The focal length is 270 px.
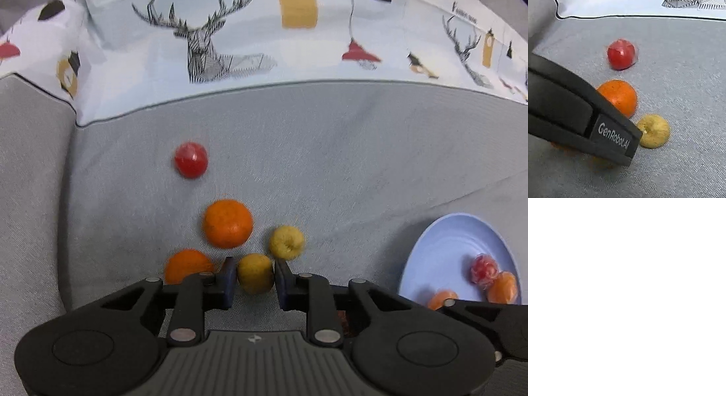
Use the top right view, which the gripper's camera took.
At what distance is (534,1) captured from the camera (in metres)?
0.36

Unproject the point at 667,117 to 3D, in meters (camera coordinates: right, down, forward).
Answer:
(0.035, 0.016, 0.237)

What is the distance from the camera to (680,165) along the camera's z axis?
199 mm

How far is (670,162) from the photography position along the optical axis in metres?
0.20

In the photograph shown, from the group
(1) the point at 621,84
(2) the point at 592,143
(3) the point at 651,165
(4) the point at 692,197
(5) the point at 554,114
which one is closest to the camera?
(5) the point at 554,114

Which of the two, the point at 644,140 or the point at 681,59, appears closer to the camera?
the point at 644,140

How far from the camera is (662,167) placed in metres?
0.20

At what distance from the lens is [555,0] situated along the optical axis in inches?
15.54

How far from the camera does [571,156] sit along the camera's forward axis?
0.23m

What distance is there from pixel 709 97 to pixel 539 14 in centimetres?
26.7

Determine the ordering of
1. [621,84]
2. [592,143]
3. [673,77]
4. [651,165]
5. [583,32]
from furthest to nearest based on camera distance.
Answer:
[583,32] > [673,77] > [621,84] > [651,165] > [592,143]

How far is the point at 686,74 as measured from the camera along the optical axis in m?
0.27

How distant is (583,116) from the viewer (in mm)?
83

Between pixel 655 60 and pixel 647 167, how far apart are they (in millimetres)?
136

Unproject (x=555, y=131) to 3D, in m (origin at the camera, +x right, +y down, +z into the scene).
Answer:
(-0.020, 0.009, 0.075)

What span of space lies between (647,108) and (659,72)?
0.05m

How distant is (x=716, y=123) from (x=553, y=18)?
310 mm

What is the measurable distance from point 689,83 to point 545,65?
0.21m

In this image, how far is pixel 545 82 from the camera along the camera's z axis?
0.07 meters

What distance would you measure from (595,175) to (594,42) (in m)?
0.20

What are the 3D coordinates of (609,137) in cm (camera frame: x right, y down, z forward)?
(-0.7, 1.5, 10.6)

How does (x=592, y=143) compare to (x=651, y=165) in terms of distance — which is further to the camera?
(x=651, y=165)

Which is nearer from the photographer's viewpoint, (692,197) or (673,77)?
(692,197)
